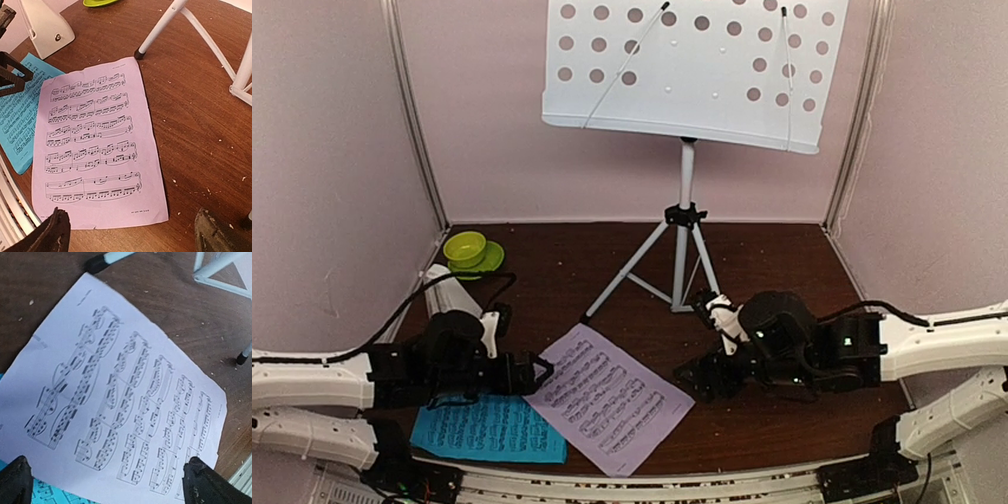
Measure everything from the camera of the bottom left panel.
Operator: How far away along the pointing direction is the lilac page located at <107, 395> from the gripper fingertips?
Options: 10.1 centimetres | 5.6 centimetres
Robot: 10.1 centimetres
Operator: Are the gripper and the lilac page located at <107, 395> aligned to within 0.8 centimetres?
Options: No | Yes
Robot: No
